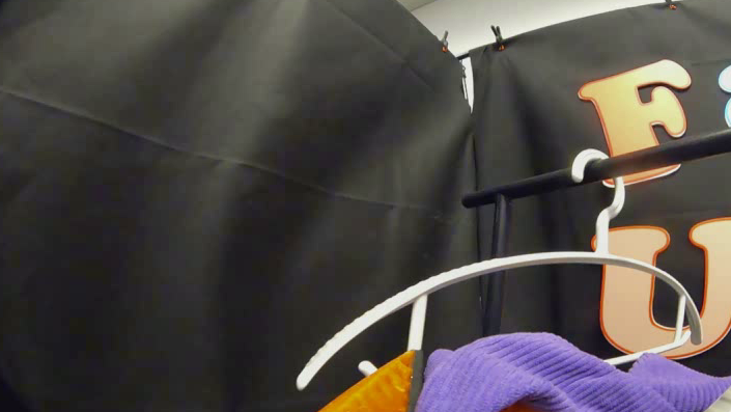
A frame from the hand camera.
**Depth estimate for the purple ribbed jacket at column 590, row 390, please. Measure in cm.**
About 8.0 centimetres.

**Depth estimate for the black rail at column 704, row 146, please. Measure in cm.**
About 11.9 centimetres.

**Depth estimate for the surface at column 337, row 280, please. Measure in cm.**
About 49.5 centimetres.

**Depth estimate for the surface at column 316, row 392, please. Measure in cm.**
About 42.7 centimetres.

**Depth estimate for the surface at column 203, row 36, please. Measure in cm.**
About 36.6 centimetres.

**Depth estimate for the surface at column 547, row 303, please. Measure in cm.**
About 58.6 centimetres.

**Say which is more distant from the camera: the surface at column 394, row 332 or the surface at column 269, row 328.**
The surface at column 394, row 332 is more distant.

